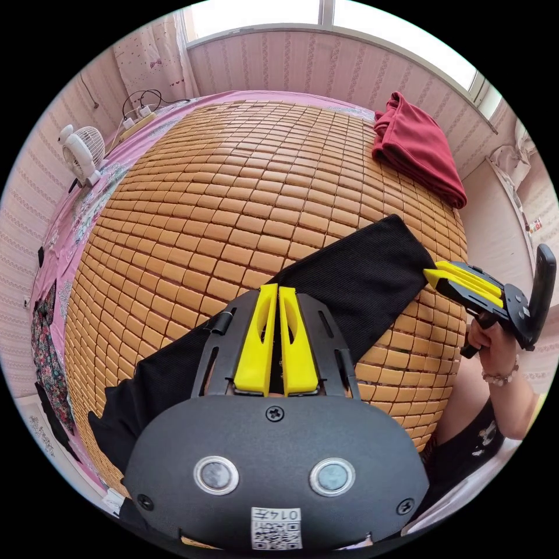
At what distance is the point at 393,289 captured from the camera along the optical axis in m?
0.161

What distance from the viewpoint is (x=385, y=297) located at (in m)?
0.161

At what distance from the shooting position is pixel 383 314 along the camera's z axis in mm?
157
